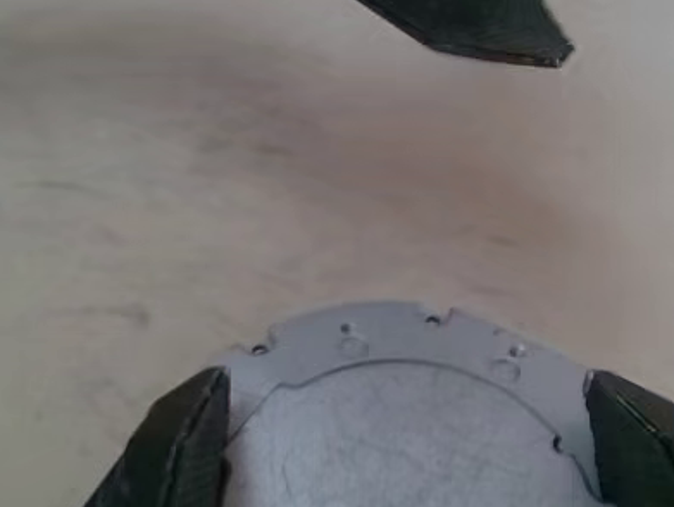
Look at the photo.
Prompt: Please estimate how far the surface at (76, 192) lies from the surface at (595, 442). In mm, please. A rough figure will do.
Response: Looks like 137 mm.

Prompt: Work out how far the surface at (495, 457) is from the camera's viewpoint. In mm, please. A rough figure will do.
Response: Roughly 95 mm from the viewpoint.

Prompt: closest to cam between the surface at (521, 392) and the surface at (76, 192)?
Response: Looks like the surface at (521, 392).

Prompt: Estimate the camera's range to the surface at (430, 435). In mm, please. A rough figure will do.
Response: It's about 97 mm away.

Prompt: Which lies at a shorter distance from the camera: the surface at (502, 445) or the surface at (147, 347)?
Response: The surface at (502, 445) is closest.

Prompt: How much distance separates the camera from the surface at (595, 442)? In mm, please. A rough figure will do.
Response: The surface at (595, 442) sits about 97 mm away.

